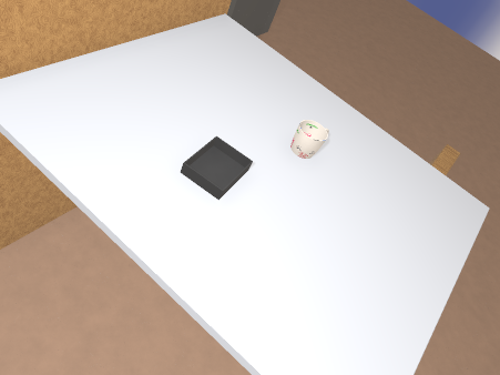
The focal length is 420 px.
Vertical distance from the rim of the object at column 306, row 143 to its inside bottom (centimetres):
7
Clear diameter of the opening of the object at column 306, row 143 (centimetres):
8
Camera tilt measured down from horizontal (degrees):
43
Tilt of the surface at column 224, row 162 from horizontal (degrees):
1
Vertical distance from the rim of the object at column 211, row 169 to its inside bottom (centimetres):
3
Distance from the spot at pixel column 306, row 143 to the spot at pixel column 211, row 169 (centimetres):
29
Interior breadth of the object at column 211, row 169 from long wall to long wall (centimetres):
11
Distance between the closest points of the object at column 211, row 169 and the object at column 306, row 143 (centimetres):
17
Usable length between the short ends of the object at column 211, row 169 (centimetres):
14
